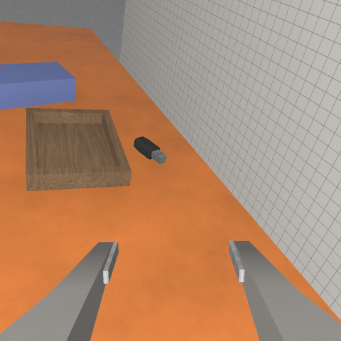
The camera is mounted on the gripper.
Input: Find: distance between gripper tips and the plug. Use centimeters.
Output: 16.9 centimetres
Input: State whether the block appears left or right of the gripper.
Output: Left
Input: How far ahead of the fingertips, in the direction they point, is the block? Use centimeters.
Output: 20.3 centimetres
Input: As seen by the hand camera, should the hand move up or down to line up on the tray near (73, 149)?
Output: Up
Input: Tell me whether the tray sits left of the fingers. Answer yes or no.
Output: Yes
